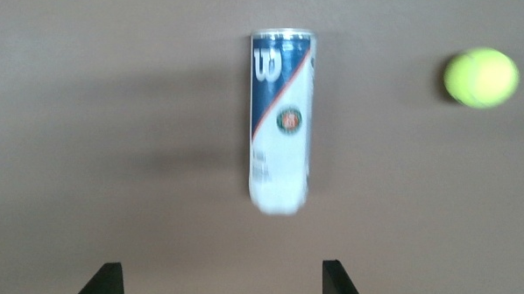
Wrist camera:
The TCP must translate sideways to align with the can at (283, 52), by 5.2 cm to the right.
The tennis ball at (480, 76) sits 36.1 cm from the gripper's fingertips.
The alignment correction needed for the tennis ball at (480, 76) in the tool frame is 27.0 cm to the right and 10.8 cm up.
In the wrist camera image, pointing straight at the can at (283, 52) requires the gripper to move up.
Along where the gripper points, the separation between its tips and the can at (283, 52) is 20.5 cm.
